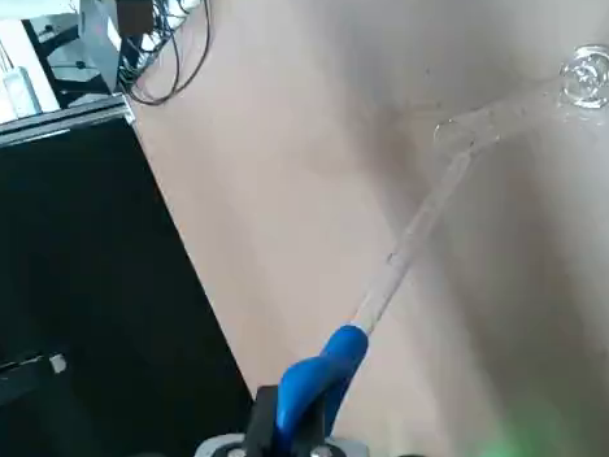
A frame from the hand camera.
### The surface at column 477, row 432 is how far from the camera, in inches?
Close to 30.5 in.

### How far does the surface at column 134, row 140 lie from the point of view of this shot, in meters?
Approximately 1.370 m.

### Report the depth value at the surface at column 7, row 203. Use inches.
It's about 46.9 in away.

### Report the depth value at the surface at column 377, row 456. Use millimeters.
I'd estimate 1030 mm.

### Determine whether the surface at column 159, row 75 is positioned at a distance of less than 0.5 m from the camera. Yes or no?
No

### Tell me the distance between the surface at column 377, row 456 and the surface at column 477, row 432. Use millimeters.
Approximately 319 mm.

